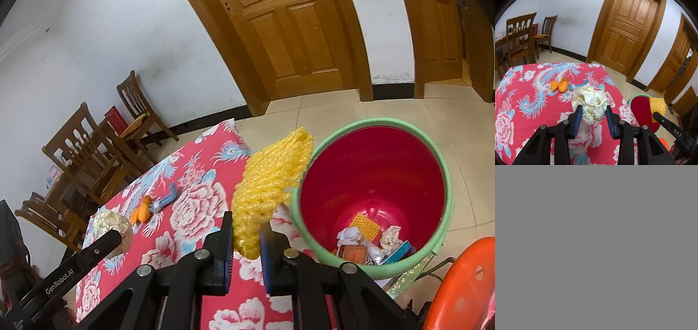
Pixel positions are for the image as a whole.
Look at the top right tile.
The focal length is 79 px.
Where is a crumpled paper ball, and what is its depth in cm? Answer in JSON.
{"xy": [590, 101], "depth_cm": 11.2}
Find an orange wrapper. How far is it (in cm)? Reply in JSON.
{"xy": [559, 86], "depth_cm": 23.8}
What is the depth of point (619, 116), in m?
0.238
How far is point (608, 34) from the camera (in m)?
1.220
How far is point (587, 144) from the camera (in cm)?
15.4
